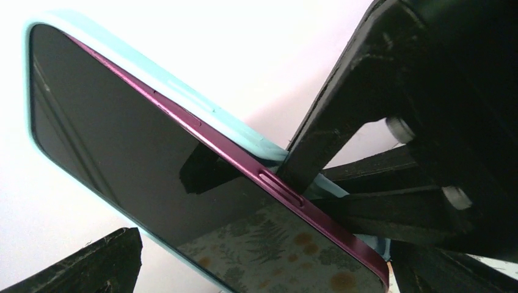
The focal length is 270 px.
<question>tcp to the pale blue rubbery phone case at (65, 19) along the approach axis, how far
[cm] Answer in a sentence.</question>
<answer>In the gripper's forward direction, the gap from the tips to the pale blue rubbery phone case at (65, 19) measures 1.2 cm.</answer>
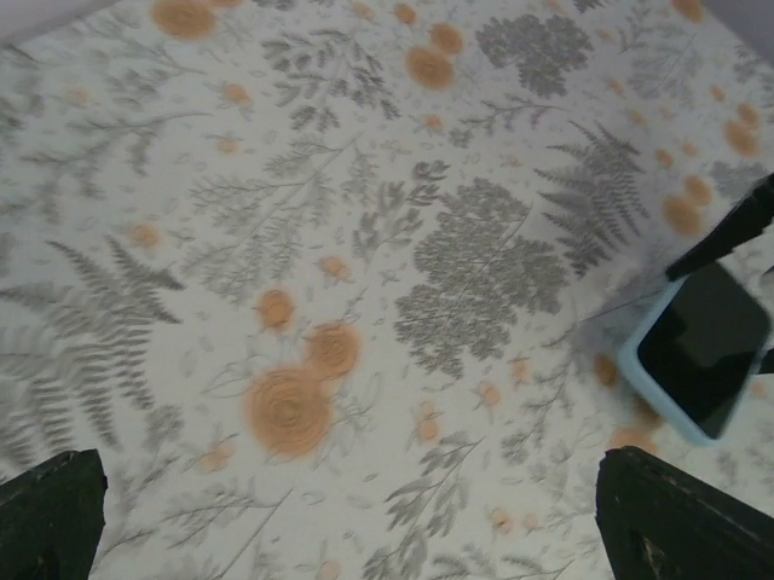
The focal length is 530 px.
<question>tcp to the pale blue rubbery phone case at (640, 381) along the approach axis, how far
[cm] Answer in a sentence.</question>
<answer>In the gripper's forward direction, the gap from the tips to the pale blue rubbery phone case at (640, 381) measures 19.4 cm.</answer>
